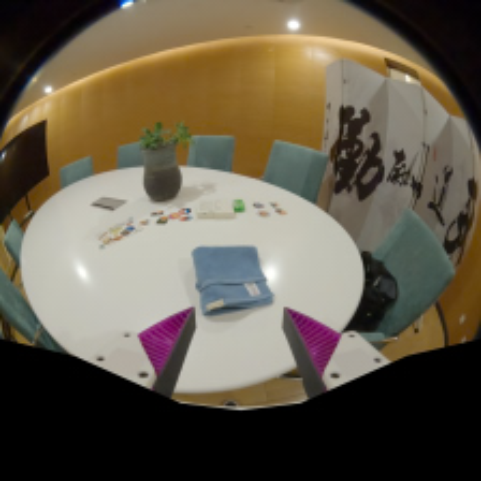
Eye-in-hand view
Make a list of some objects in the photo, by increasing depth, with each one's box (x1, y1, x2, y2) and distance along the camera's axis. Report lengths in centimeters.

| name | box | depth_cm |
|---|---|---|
| folded blue towel | [191, 247, 273, 316] | 46.3 |
| black backpack | [346, 251, 397, 333] | 58.8 |
| green leafy plant | [140, 122, 191, 150] | 71.1 |
| dark gray vase | [142, 144, 183, 202] | 79.2 |
| green box | [232, 200, 245, 213] | 81.7 |
| gray notebook | [92, 198, 127, 210] | 89.7 |
| teal chair | [262, 140, 329, 204] | 132.9 |
| teal chair | [116, 142, 144, 170] | 166.7 |
| teal chair | [187, 135, 234, 172] | 169.9 |

